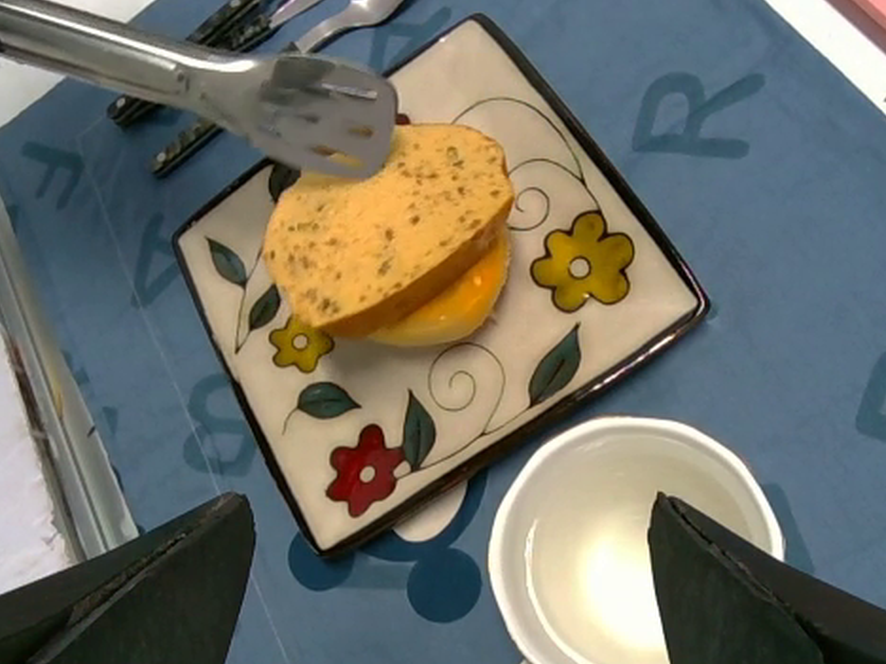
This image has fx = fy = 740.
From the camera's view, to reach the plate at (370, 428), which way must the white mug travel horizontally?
left

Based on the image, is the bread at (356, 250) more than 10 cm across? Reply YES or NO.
NO

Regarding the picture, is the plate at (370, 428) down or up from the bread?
down

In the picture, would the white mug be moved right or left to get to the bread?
left

